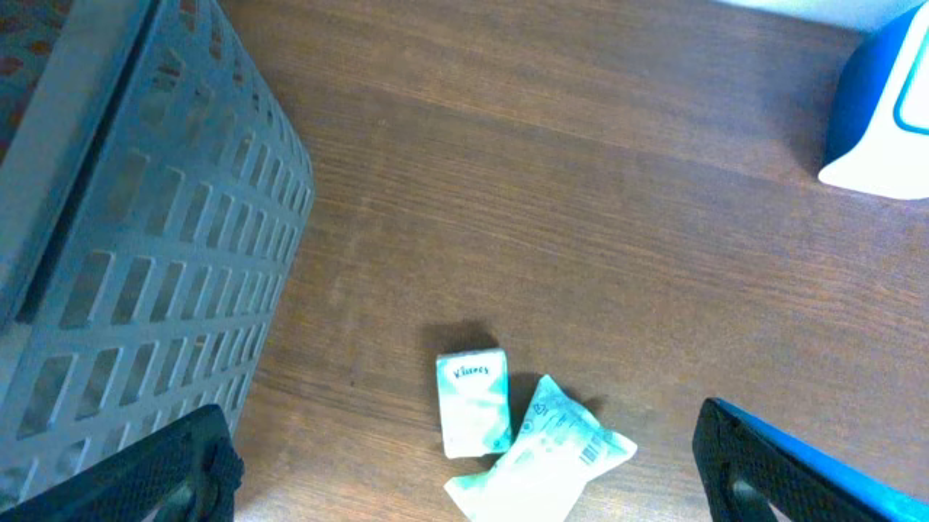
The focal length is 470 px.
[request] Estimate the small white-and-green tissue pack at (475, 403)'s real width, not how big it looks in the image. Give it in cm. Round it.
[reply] 5 centimeters.
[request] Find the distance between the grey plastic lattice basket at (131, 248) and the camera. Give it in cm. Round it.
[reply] 18 centimeters.
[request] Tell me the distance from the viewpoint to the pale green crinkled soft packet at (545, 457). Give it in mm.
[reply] 351 millimeters.
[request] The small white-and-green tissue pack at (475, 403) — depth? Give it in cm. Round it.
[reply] 35 centimeters.
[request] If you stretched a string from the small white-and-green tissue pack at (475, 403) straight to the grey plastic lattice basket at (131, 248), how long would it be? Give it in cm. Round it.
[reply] 24 centimeters.
